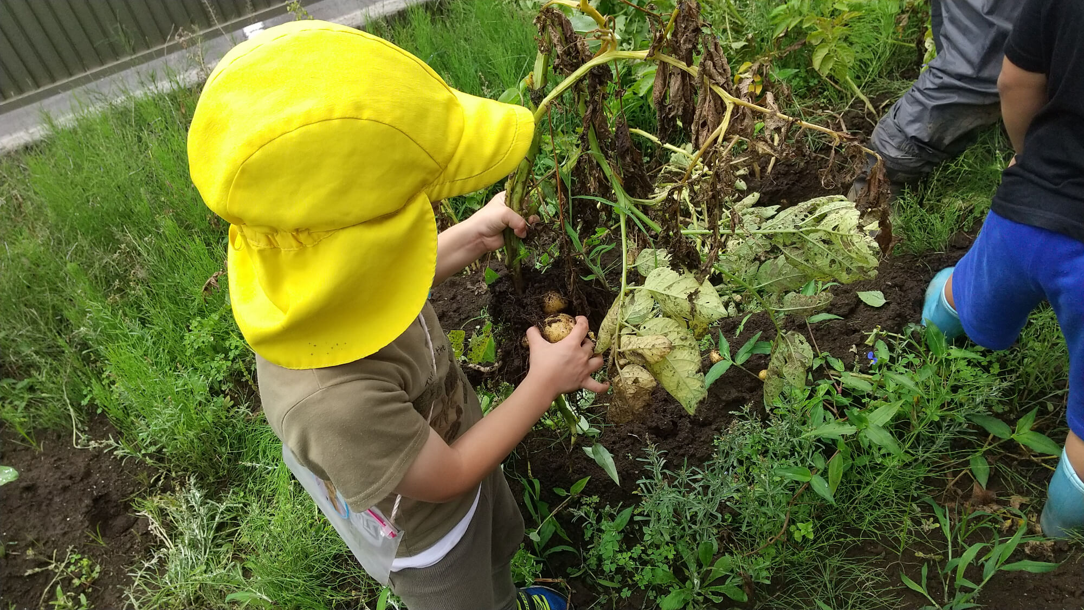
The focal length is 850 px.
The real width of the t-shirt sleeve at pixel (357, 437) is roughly 12.7 cm.
